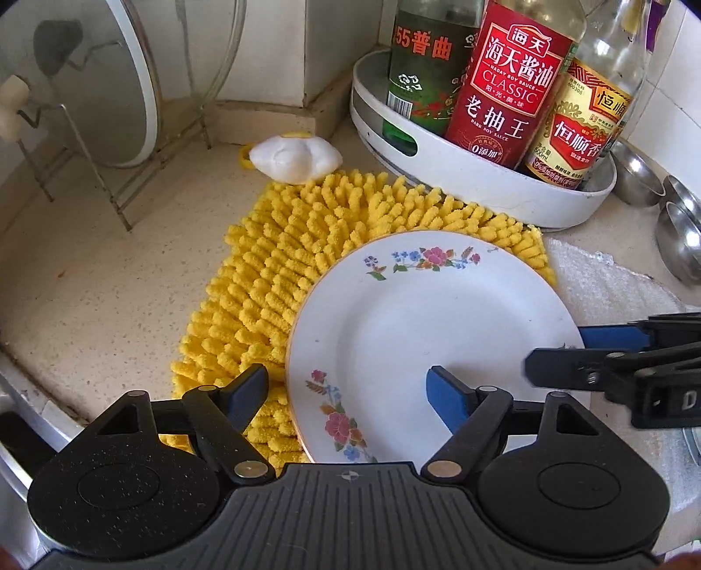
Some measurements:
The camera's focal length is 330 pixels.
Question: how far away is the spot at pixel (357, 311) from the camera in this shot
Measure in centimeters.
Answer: Approximately 16.4 centimeters.

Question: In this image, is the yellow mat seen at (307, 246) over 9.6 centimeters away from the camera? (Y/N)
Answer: Y.

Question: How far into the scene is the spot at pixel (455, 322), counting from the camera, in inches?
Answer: Approximately 6.6 inches.

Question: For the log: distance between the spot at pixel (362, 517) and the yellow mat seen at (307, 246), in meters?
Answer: Approximately 0.168 meters.

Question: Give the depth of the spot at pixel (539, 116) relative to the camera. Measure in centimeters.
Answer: Approximately 16.4 centimeters.

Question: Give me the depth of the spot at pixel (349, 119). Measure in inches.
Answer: Approximately 12.0 inches.

